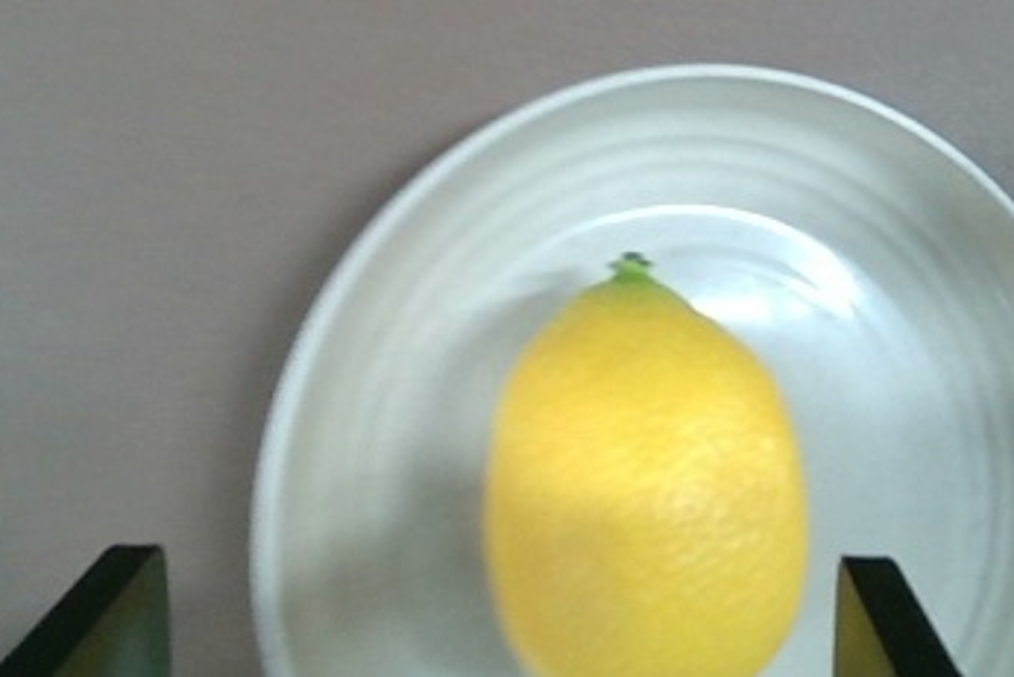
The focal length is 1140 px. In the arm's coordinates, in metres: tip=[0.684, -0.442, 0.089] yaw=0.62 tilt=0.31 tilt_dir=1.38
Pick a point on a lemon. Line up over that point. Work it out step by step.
Lemon: pixel (646, 487)
Where the gripper would land: (443, 520)
Gap right in the picture ≈ 0.029 m
Gap up in the picture ≈ 0.013 m
Picture right, in the arm's axes = (cos(yaw), sin(yaw)) = (cos(0.62), sin(0.62)) = (0.814, 0.581)
Picture up, in the arm's axes = (-sin(yaw), cos(yaw)) = (-0.581, 0.814)
Move = gap right × picture right + gap up × picture up = 0.029 × (0.814, 0.581) + 0.013 × (-0.581, 0.814) = (0.016, 0.027) m
Goal = tip + move = (0.684, -0.442) + (0.016, 0.027) = (0.700, -0.415) m
Distance to move = √(0.016² + 0.027²) = 0.031 m
Already lined up (within 0.02 m)? 0.031 ≥ 0.02, so no
